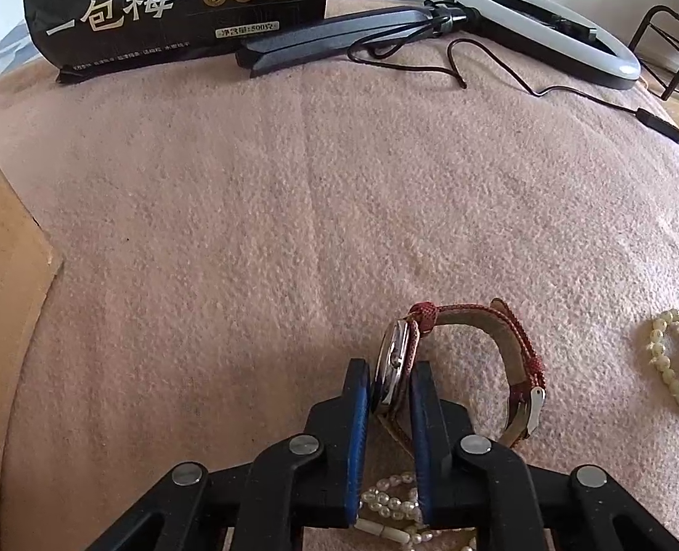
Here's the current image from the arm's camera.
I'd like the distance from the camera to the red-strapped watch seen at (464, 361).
Approximately 136 millimeters.

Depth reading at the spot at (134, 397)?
Around 122 millimeters.

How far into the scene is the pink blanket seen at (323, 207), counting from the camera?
About 170 millimeters from the camera.

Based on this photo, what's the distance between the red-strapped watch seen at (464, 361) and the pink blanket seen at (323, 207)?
Around 90 millimeters.

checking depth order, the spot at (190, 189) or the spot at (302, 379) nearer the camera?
The spot at (302, 379) is closer.

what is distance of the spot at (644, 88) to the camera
That's 313 millimeters.

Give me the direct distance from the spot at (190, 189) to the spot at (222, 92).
Roughly 84 millimeters in a straight line.

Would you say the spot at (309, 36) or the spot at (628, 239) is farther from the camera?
It would be the spot at (309, 36).

